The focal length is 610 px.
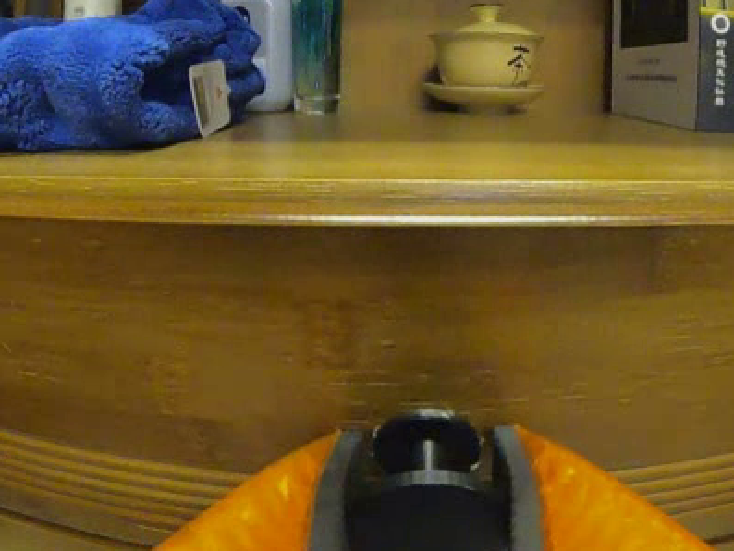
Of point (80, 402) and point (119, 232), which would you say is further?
point (80, 402)

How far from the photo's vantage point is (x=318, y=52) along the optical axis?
0.411 meters

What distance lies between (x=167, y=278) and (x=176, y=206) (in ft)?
0.072

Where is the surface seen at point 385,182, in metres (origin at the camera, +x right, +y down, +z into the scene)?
(0.004, -0.027, 0.150)

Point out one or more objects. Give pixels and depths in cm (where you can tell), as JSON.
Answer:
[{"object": "saucer", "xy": [483, 97], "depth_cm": 40.3}, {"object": "round dark knob", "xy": [422, 444]}, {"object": "wooden countertop", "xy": [411, 165]}, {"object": "blue towel", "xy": [50, 74], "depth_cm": 18.8}]

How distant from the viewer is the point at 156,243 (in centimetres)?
15.0

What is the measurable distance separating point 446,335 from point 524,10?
1.392 ft

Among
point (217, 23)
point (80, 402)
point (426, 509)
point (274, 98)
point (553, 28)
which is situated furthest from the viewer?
point (553, 28)

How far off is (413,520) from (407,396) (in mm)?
45

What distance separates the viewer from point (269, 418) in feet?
0.545

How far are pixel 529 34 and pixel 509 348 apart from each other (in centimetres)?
32.5

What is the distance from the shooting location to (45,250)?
154 mm

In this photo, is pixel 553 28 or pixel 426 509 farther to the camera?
pixel 553 28

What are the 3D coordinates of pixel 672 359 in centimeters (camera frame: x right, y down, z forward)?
(8.4, 2.9, 15.3)

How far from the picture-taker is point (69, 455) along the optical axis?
17.9cm

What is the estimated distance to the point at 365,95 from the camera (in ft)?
1.631

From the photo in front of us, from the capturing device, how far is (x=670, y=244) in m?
0.141

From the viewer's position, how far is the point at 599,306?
0.487ft
